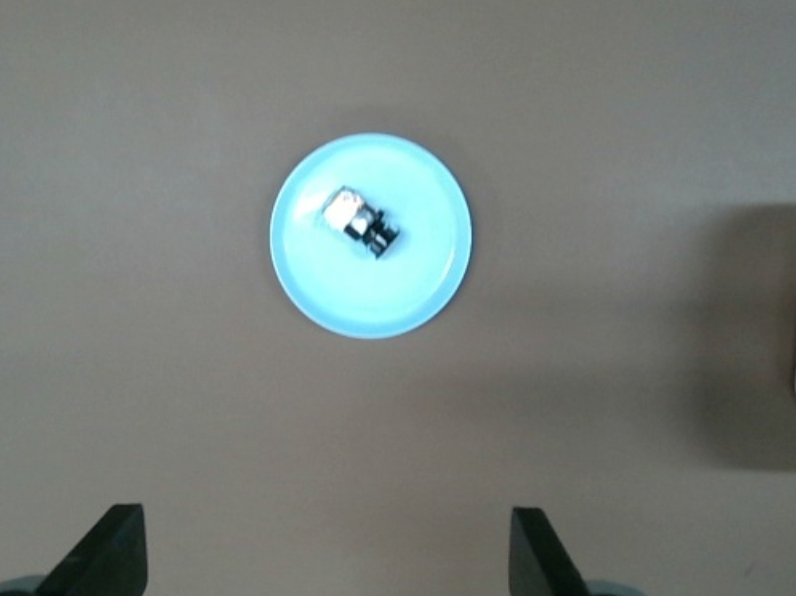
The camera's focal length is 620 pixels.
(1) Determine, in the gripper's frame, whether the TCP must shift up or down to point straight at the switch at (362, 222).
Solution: up
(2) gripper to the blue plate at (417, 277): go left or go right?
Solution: right
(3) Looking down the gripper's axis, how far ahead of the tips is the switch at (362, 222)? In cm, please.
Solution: 41.5
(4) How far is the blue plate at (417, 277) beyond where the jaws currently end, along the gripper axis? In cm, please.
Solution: 42.7
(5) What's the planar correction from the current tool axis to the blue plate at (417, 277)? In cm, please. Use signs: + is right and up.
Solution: 5.8, 5.3
